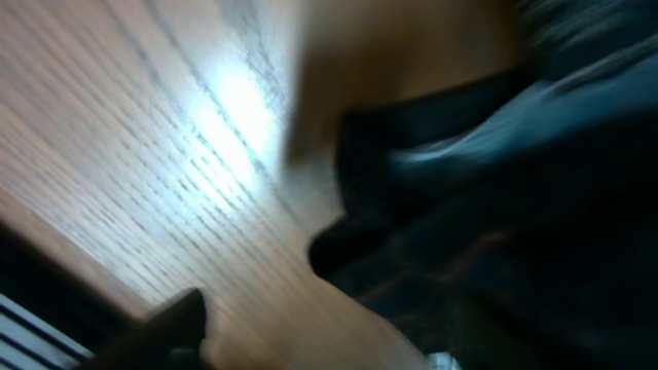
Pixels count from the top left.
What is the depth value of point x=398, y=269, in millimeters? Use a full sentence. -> Point x=398, y=269 is at a depth of 130 millimeters.
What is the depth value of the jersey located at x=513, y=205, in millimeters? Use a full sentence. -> The jersey located at x=513, y=205 is at a depth of 119 millimeters.
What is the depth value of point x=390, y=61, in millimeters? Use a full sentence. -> Point x=390, y=61 is at a depth of 102 millimeters.
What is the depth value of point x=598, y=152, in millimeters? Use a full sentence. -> Point x=598, y=152 is at a depth of 108 millimeters.
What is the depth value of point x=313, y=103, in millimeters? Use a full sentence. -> Point x=313, y=103 is at a depth of 110 millimeters.
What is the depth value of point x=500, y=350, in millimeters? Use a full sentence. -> Point x=500, y=350 is at a depth of 73 millimeters.
